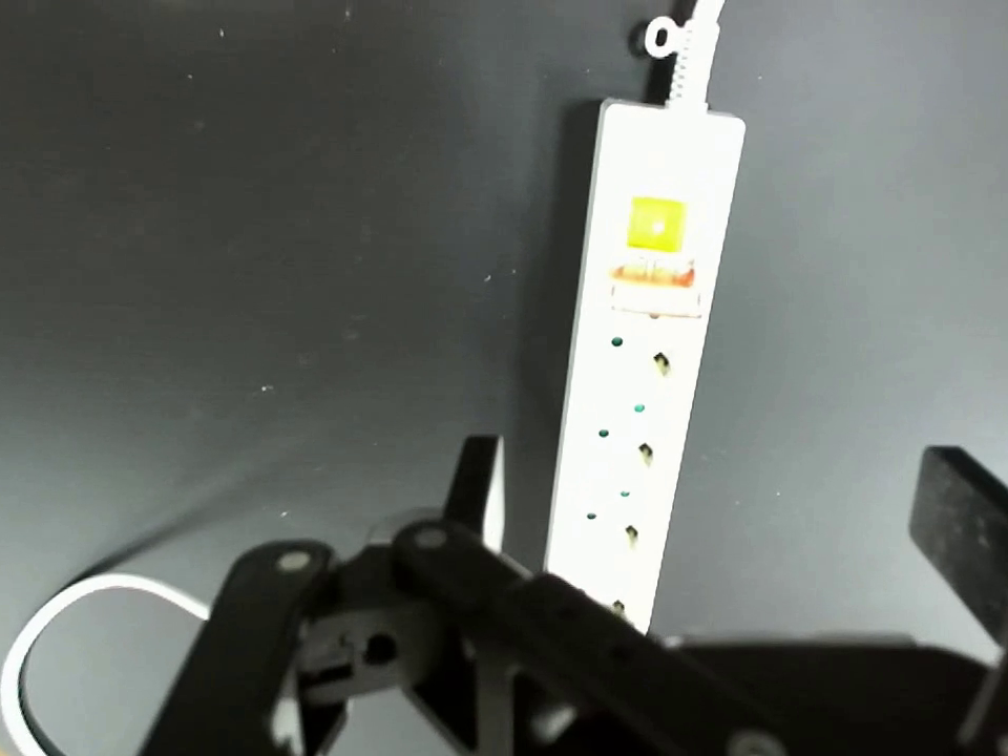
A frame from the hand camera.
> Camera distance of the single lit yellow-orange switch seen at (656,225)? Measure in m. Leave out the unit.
0.282
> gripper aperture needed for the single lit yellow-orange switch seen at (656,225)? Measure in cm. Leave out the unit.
2.0
